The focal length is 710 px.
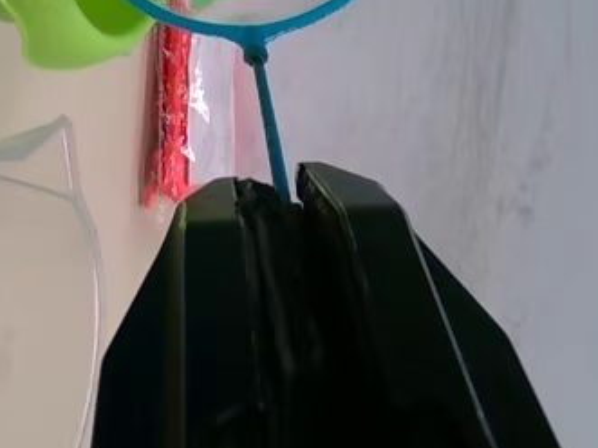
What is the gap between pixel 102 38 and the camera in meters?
0.181

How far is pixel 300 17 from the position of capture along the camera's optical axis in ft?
0.567

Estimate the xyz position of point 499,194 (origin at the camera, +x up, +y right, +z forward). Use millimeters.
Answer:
(29, 187, 693)

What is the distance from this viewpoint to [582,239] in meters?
0.685

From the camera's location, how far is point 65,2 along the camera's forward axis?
166mm

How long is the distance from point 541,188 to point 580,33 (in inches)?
5.59

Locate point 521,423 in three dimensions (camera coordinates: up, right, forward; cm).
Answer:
(-1.7, 1.8, 6.2)

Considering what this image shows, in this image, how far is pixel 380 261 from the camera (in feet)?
0.221

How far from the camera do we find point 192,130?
0.484m

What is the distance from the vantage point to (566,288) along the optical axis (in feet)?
2.281

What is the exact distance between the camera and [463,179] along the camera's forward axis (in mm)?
714

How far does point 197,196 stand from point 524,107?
0.639 m

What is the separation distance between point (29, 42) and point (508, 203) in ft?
1.925

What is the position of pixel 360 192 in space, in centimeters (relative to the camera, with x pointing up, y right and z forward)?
(0.3, 0.6, 7.7)

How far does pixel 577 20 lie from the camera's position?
0.646 meters
